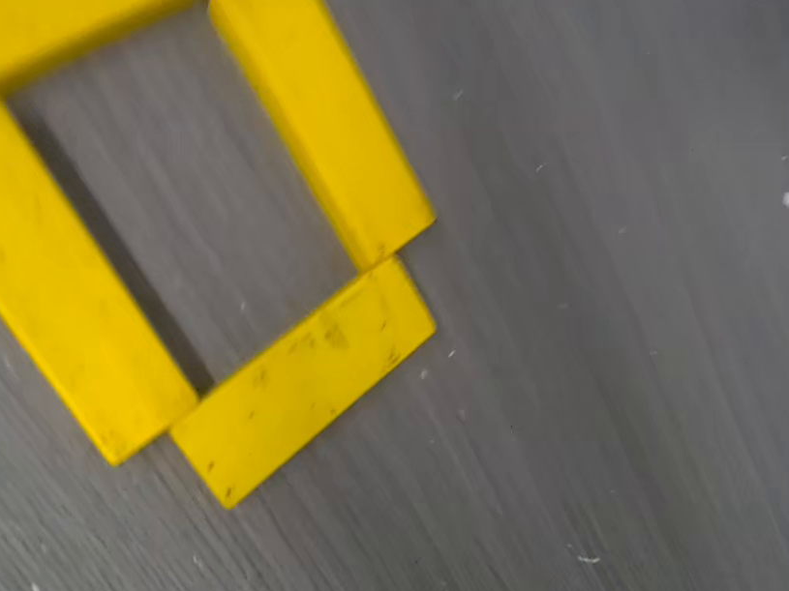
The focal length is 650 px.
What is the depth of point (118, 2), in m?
0.181
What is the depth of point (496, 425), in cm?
25.2
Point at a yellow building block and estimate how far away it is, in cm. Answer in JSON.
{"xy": [269, 11], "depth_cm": 19.9}
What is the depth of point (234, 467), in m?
0.193
